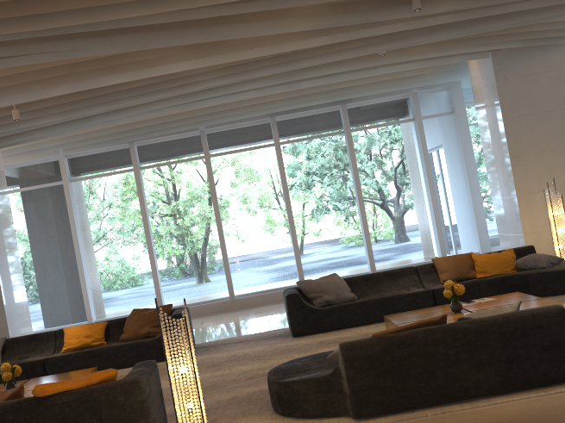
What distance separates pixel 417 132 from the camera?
48.8ft

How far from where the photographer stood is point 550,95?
12.4 m

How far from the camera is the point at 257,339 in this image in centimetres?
1033

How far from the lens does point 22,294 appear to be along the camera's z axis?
1304 cm

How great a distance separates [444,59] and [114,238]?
6.98 meters

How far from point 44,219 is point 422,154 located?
7412 mm

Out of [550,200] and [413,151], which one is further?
[413,151]

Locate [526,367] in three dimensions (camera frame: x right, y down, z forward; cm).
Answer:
(176, 113, 560)

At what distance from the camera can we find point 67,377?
8.45 metres

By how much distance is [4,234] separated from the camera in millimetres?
12646

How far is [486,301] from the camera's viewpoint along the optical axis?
8.78 meters

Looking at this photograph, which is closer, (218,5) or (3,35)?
(3,35)

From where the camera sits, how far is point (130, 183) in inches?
581

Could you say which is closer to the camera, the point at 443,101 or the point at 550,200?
the point at 550,200

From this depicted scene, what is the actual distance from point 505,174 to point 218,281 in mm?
5673

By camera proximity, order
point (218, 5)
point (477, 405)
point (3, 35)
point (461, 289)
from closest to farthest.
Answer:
point (477, 405) < point (3, 35) < point (218, 5) < point (461, 289)

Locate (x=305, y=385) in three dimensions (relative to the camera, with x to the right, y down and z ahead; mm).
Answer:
(176, 1326, 5821)

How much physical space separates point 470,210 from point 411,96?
2490 millimetres

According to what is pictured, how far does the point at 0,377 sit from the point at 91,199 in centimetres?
719

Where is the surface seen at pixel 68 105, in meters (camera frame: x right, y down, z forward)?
(-2.98, -1.48, 10.57)

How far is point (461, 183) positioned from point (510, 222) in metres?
2.28

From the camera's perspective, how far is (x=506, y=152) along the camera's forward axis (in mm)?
12442

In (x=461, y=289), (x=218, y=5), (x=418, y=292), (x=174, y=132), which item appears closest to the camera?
(x=218, y=5)
